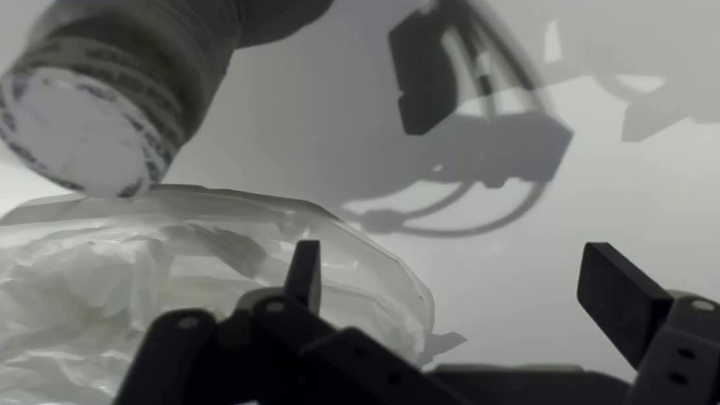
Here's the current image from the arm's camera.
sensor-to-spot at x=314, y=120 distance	22.4 centimeters
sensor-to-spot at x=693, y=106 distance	21.4 centimeters
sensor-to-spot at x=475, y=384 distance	9.2 centimeters
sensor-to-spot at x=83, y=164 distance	12.8 centimeters
